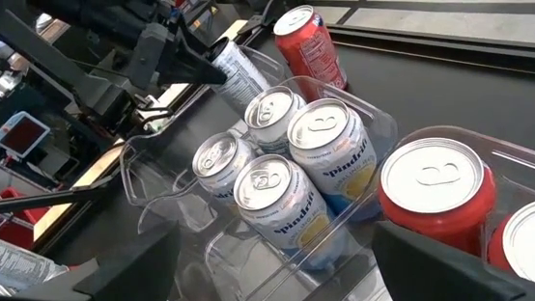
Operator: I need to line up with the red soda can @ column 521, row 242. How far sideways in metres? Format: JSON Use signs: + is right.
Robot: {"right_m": 0.119}
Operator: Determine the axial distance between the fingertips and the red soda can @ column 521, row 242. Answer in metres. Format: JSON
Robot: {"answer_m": 0.030}
